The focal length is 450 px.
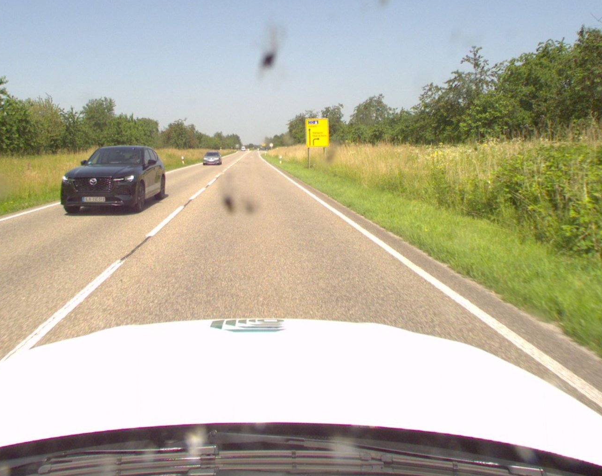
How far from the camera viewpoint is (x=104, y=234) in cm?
805

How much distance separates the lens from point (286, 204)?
501 inches

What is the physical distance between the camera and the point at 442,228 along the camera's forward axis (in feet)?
27.4

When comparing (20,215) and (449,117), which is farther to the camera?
(449,117)

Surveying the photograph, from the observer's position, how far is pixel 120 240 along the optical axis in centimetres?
767

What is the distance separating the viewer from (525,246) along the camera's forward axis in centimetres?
710

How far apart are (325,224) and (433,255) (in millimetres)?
3067

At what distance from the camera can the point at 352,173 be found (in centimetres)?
2065

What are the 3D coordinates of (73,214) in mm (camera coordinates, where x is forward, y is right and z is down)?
(10573, -5616, -505)

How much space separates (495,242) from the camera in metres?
7.38

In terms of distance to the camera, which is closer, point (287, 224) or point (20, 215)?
point (287, 224)

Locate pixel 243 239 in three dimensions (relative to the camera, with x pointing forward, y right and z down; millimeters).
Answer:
(7798, -1027, 15)

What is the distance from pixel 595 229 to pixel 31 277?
286 inches

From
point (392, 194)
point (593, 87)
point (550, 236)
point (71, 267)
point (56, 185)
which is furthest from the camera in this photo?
point (593, 87)

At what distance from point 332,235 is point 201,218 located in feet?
11.1

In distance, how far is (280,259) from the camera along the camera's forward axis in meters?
6.54

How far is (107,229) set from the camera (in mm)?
8670

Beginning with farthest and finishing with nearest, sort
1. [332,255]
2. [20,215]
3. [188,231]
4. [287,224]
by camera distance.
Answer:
[20,215] > [287,224] > [188,231] > [332,255]

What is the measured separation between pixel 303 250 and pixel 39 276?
370 cm

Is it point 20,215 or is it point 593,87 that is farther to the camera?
point 593,87

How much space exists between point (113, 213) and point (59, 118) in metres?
51.6

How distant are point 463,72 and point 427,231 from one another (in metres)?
31.3

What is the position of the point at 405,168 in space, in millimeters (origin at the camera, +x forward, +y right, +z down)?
(15603, 3384, -2337)
